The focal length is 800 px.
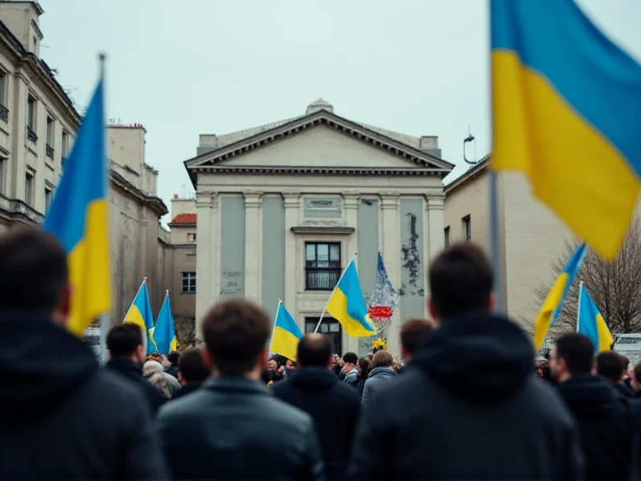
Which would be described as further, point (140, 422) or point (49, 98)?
point (49, 98)

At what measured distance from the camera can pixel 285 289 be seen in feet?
130

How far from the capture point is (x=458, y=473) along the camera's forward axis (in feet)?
8.84

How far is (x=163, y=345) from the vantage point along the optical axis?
17.1 meters

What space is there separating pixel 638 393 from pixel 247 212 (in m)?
34.5

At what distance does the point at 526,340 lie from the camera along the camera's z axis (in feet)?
9.20

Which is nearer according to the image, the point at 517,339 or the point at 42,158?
the point at 517,339

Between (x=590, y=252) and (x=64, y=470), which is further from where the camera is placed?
(x=590, y=252)

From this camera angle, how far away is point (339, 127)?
40967 millimetres

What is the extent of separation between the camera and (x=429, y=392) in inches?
110

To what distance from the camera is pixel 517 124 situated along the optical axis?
4.02 m

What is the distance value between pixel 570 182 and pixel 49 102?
107ft

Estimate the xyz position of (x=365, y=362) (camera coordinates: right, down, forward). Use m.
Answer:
(0.64, 1.73, 11.31)

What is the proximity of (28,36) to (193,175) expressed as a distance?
38.2ft

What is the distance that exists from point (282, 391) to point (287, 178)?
116ft

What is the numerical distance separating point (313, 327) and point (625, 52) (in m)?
35.5

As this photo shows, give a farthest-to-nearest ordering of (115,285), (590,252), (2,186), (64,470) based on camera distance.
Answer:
(115,285)
(590,252)
(2,186)
(64,470)

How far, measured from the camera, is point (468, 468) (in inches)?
106

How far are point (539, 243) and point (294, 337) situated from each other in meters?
29.7

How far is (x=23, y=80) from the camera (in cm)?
2986

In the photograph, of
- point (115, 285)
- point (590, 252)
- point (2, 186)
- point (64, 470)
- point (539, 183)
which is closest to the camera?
point (64, 470)

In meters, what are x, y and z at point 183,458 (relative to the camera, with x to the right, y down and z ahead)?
(-0.53, 0.84, 3.10)

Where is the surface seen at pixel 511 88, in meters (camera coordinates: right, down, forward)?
(0.99, -0.78, 4.13)
